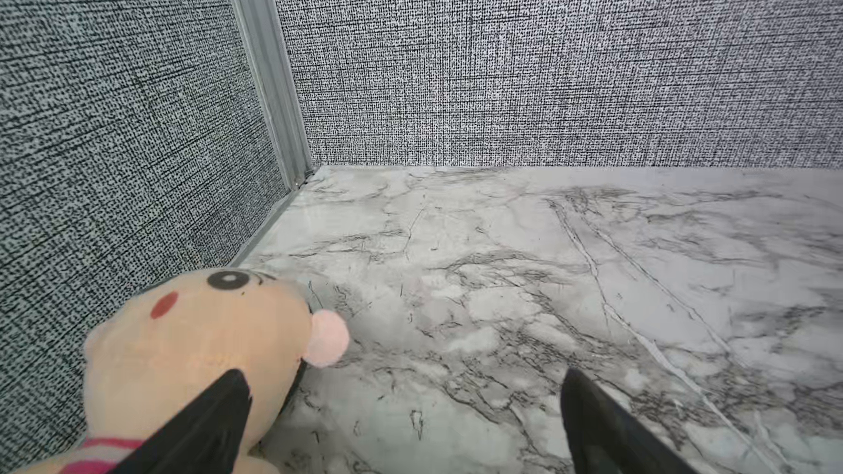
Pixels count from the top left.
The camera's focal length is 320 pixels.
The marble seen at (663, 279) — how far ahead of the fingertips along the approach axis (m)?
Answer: 0.155m.
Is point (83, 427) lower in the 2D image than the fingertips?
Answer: Yes.
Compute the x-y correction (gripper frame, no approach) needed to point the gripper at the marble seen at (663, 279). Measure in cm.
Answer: Right 23.0cm, then down 8.9cm.
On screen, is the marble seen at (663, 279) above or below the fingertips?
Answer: Above.
